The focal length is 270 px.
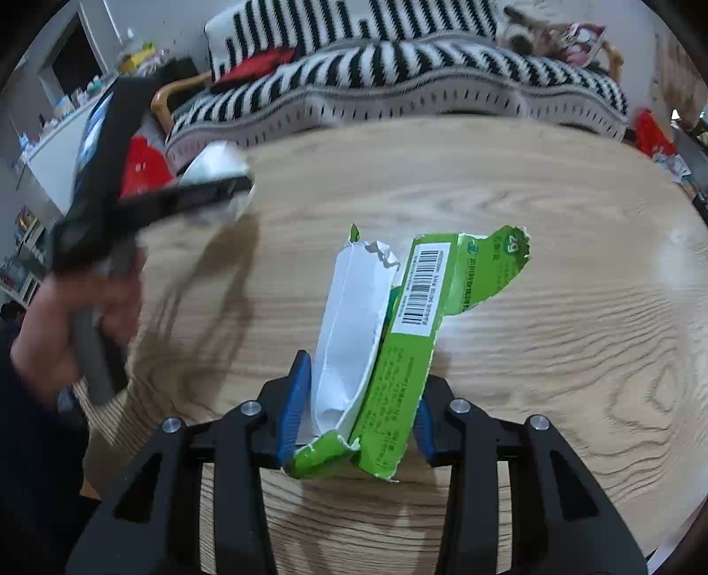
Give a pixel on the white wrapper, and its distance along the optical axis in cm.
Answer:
(217,163), 20.5 cm

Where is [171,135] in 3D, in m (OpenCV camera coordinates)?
(-0.660, -0.551, 0.685)

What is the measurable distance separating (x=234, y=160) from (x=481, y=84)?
66.2 centimetres

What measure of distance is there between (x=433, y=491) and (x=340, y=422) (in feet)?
0.260

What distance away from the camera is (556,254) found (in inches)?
6.69

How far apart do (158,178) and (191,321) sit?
870 millimetres

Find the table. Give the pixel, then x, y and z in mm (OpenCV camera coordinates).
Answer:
(552, 265), at (150, -19, 166)

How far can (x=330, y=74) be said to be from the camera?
56.1cm

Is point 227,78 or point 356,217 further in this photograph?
point 227,78

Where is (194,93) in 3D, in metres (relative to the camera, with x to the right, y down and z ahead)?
(-0.702, -0.858, 0.790)

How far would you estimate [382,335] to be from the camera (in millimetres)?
109

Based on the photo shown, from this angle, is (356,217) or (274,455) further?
(356,217)

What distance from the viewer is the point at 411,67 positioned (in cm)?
51.3

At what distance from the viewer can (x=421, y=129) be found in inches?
11.92

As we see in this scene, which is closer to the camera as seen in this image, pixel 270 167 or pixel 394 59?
pixel 270 167

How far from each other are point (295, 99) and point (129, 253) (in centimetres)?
69.0

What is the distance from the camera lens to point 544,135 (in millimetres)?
262

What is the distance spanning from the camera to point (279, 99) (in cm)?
59.9

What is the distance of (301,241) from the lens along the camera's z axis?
0.231 meters
